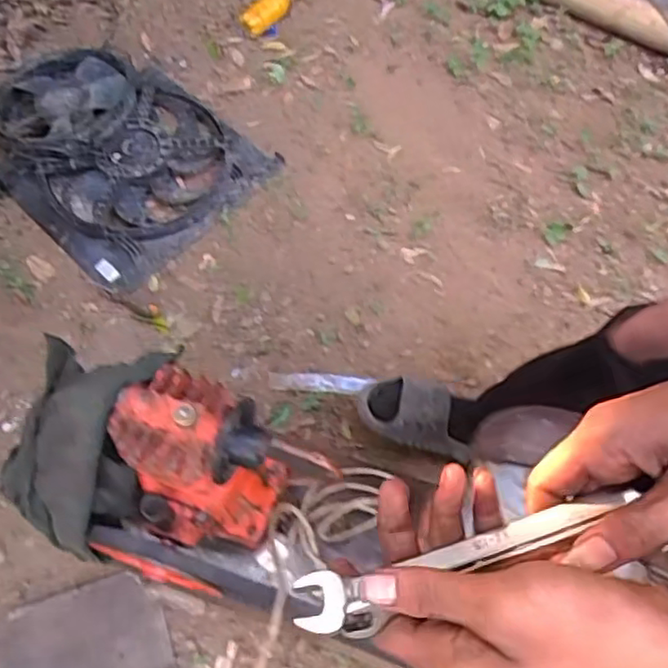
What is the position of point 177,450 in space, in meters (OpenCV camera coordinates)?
(-0.136, 0.101, 0.547)

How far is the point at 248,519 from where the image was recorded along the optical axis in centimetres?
70.9

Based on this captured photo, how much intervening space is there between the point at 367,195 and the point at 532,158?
35.0 centimetres

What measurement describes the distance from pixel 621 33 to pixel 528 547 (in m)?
1.473

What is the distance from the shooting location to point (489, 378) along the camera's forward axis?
1139mm

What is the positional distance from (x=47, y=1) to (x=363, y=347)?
45.45 inches

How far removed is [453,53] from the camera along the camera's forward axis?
1.498 m

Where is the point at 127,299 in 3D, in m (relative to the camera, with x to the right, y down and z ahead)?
(-0.386, -0.064, 1.194)

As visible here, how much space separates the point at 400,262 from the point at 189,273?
1.331ft

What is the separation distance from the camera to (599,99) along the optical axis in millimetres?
1423

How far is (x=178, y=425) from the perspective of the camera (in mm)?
551

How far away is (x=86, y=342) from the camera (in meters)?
1.154

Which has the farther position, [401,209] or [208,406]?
[401,209]

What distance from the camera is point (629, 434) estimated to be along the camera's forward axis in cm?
29.0

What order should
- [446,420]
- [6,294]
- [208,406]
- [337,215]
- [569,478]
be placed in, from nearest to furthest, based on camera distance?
[569,478] → [208,406] → [446,420] → [6,294] → [337,215]

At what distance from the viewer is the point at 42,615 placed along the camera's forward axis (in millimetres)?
907

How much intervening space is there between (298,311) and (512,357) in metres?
0.396

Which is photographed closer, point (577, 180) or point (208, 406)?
point (208, 406)

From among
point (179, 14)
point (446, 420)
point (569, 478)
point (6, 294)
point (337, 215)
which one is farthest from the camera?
point (179, 14)

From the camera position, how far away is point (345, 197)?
1.340m

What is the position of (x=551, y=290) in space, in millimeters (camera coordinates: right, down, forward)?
(404, -79, 1230)

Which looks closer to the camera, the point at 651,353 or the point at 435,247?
the point at 651,353

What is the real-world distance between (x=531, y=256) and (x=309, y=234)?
428 millimetres
